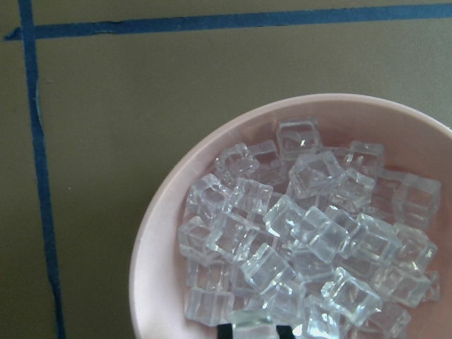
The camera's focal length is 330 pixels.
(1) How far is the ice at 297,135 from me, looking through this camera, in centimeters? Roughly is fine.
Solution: 19
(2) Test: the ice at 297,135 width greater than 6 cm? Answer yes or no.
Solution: No
